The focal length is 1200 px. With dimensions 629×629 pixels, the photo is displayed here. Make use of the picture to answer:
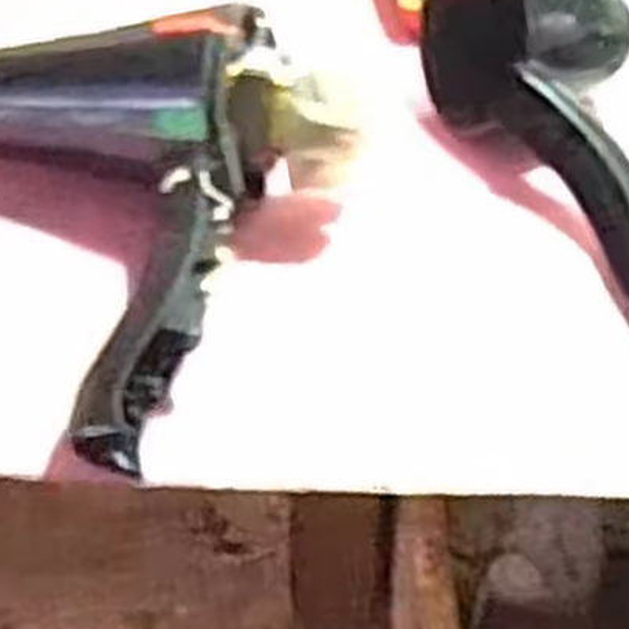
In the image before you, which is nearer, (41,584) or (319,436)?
(319,436)

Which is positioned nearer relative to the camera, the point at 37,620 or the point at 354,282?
the point at 354,282

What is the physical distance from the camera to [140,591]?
55.6 cm

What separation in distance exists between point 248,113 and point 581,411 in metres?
0.175

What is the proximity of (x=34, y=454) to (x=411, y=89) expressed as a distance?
0.924 feet

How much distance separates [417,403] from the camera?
455 mm

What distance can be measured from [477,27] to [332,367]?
181 mm

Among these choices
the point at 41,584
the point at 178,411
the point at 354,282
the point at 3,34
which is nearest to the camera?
the point at 178,411

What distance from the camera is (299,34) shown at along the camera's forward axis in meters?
0.659

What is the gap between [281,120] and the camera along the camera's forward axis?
1.562 feet

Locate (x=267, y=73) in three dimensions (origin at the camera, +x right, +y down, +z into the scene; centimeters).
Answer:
(-1.9, -9.8, 48.1)

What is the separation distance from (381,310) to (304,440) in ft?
0.235

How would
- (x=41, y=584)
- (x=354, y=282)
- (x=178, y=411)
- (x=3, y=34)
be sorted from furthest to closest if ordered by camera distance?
1. (x=3, y=34)
2. (x=41, y=584)
3. (x=354, y=282)
4. (x=178, y=411)

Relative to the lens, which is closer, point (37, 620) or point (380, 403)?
point (380, 403)

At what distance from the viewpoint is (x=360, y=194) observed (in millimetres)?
533

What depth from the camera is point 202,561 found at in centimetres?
54.2

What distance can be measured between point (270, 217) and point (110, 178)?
0.071 m

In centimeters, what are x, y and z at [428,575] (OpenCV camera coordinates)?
(4.4, 10.3, 48.8)

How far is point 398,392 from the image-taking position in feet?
1.504

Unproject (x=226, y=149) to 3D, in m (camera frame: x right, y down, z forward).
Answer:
(-0.034, -0.065, 0.466)

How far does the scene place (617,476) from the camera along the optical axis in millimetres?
431

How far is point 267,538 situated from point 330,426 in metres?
0.113

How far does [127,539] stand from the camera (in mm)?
528
